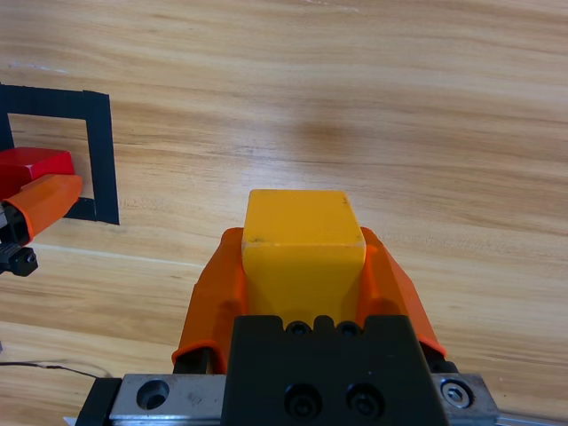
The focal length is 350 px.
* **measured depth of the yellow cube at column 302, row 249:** 0.112 metres
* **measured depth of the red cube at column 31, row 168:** 0.223 metres
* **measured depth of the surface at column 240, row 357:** 0.072 metres
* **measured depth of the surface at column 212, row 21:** 0.224 metres
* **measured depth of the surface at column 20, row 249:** 0.197 metres
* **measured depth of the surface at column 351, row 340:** 0.076 metres
